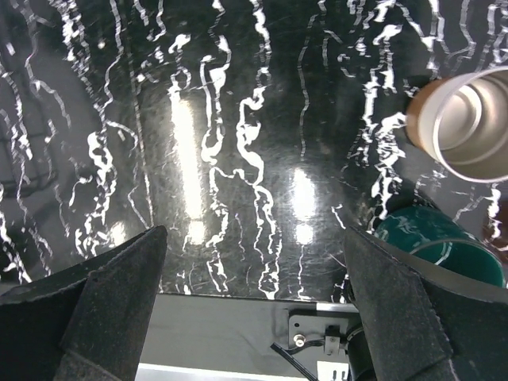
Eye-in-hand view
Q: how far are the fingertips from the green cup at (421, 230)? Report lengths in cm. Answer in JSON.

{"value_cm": 18.4}

